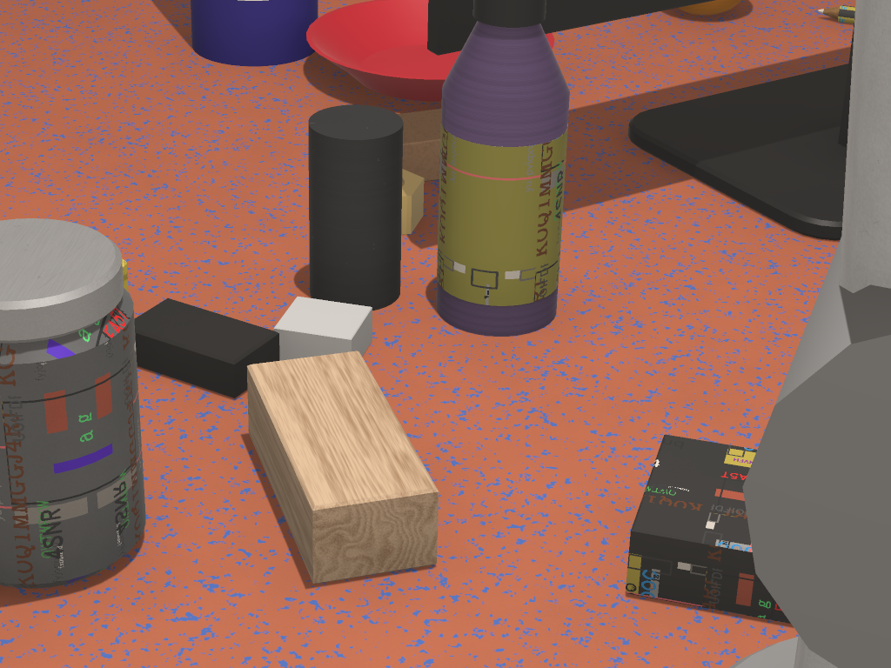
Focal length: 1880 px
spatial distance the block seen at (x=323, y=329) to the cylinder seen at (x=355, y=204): 61 mm.
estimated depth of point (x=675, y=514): 647 mm.
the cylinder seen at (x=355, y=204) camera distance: 808 mm.
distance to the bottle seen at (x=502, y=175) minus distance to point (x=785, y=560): 339 mm.
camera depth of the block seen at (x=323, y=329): 782 mm.
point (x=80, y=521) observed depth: 633 mm.
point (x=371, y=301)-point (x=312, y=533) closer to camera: Point (x=312, y=533).
